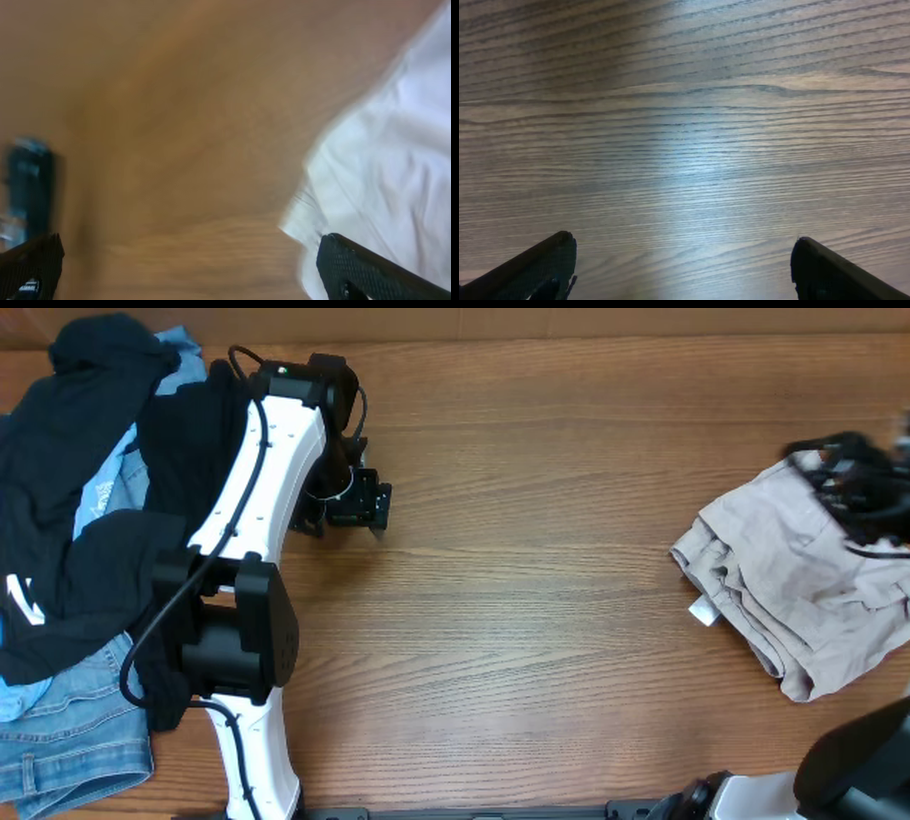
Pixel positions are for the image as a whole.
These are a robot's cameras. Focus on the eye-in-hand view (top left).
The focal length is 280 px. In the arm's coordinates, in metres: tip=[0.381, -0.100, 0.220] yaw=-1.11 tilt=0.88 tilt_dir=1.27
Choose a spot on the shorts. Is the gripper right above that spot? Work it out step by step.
Shorts: at (396, 147)
Going straight down, the gripper lands at: (347, 205)
Error right in the picture: about 0.044 m
Error up in the picture: about 0.054 m
Picture right, in the arm's axes = (cos(yaw), sin(yaw)) = (cos(-1.11), sin(-1.11)) = (0.445, -0.896)
Picture up, in the arm's axes = (-sin(yaw), cos(yaw)) = (0.896, 0.445)
Move = error right * picture right + error up * picture up = 0.044 * (0.445, -0.896) + 0.054 * (0.896, 0.445) = (0.068, -0.015) m
Target = tip + move = (0.381, -0.100) + (0.068, -0.015) = (0.449, -0.115) m
Length of the move = sqrt(0.068^2 + (-0.015)^2) = 0.070 m
Lined up (within 0.02 m)? 0.070 >= 0.02, so no
